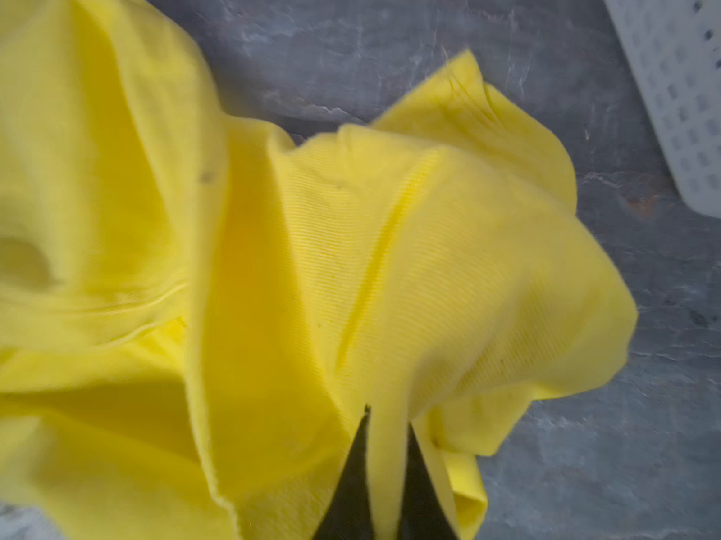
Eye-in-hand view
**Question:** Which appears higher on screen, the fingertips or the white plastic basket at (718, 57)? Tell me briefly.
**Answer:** In the photo, the white plastic basket at (718, 57) appears higher than the fingertips.

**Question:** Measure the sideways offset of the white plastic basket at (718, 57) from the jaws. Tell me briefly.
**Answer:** Close to 0.138 m to the right.

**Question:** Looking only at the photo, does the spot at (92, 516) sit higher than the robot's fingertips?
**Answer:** No.

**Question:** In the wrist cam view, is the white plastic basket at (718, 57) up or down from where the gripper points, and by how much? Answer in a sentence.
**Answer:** The white plastic basket at (718, 57) is 0.104 m up.

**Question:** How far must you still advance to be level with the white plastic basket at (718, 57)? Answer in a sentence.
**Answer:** That'd be 0.084 m.

